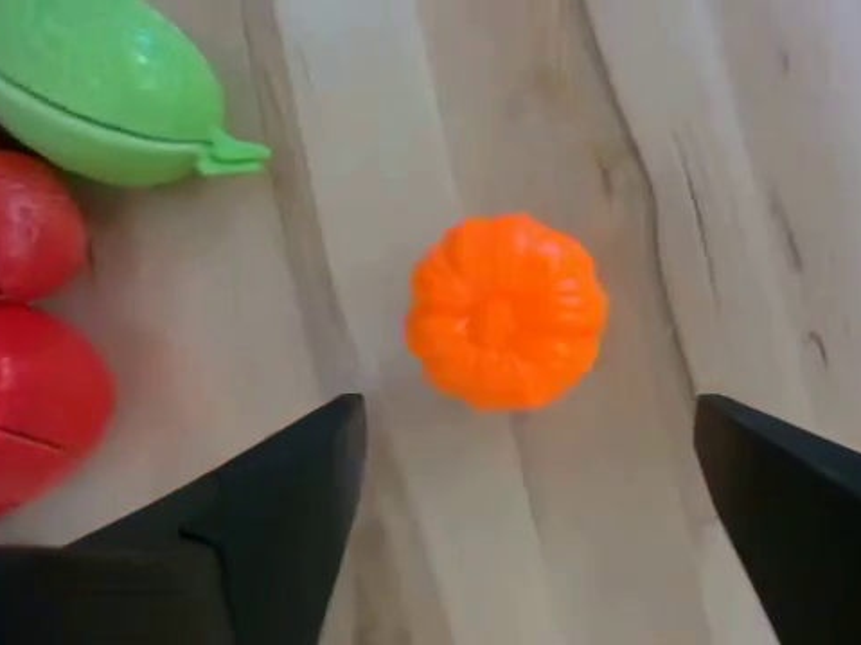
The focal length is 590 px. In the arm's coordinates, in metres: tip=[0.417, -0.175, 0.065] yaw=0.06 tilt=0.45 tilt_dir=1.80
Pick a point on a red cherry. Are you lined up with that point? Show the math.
Red cherry: pixel (0, 221)
Going straight down, the gripper lands at: (545, 406)
Offset right in the image ≈ -0.141 m
Offset up in the image ≈ 0.047 m
Image right, in the arm's axes = (cos(yaw), sin(yaw)) = (cos(0.06), sin(0.06)) = (0.998, 0.060)
Image up, in the arm's axes = (-sin(yaw), cos(yaw)) = (-0.060, 0.998)
Move = offset right × image right + offset up × image up = -0.141 × (0.998, 0.060) + 0.047 × (-0.060, 0.998) = (-0.144, 0.038) m
Goal = tip + move = (0.417, -0.175) + (-0.144, 0.038) = (0.273, -0.137) m
Length of the move = √((-0.144)² + 0.038²) = 0.149 m
Lined up (within 0.02 m)? 0.149 ≥ 0.02, so no
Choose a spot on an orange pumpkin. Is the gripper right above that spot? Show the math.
Orange pumpkin: pixel (507, 309)
Going straight down, the gripper lands at: (545, 406)
Offset right in the image ≈ -0.009 m
Offset up in the image ≈ 0.024 m
Image right, in the arm's axes = (cos(yaw), sin(yaw)) = (cos(0.06), sin(0.06)) = (0.998, 0.060)
Image up, in the arm's axes = (-sin(yaw), cos(yaw)) = (-0.060, 0.998)
Move = offset right × image right + offset up × image up = -0.009 × (0.998, 0.060) + 0.024 × (-0.060, 0.998) = (-0.010, 0.023) m
Goal = tip + move = (0.417, -0.175) + (-0.010, 0.023) = (0.407, -0.152) m
Length of the move = √((-0.010)² + 0.023²) = 0.025 m
Lined up (within 0.02 m)? 0.025 ≥ 0.02, so no
